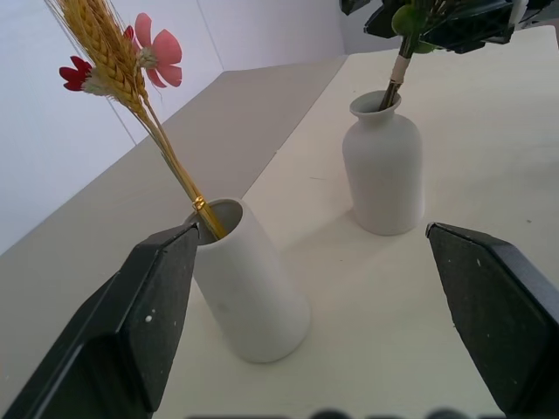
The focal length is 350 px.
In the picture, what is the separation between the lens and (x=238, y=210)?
0.252m

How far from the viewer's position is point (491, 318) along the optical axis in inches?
2.91

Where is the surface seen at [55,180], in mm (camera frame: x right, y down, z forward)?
(-419, -58, 635)

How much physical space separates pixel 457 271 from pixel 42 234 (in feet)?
2.235

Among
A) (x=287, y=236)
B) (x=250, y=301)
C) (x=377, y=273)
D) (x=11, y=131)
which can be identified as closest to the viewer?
(x=250, y=301)

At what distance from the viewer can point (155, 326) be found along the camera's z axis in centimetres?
6.9

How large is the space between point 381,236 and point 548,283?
309mm

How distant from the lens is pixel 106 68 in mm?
205

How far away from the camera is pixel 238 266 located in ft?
0.773

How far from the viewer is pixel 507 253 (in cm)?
7.3

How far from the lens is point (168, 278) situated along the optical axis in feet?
0.249

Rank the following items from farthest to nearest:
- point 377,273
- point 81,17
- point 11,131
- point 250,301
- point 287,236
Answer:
point 11,131 > point 287,236 > point 377,273 > point 250,301 > point 81,17

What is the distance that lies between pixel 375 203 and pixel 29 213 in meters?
0.598

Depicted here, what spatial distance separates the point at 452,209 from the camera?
367mm

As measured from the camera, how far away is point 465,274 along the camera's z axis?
0.083 metres

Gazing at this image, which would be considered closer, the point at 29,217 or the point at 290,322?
the point at 290,322

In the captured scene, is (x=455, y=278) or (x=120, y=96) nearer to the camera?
(x=455, y=278)

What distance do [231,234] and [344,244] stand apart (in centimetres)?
18.1

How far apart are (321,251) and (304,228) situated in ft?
0.154

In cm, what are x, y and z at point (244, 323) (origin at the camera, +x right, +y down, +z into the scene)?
(-2.7, 8.6, 26.4)

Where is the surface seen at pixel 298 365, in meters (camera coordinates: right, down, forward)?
(0.015, 0.130, 0.287)

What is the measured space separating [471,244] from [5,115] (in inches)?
27.90

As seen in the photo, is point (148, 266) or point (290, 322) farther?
point (290, 322)
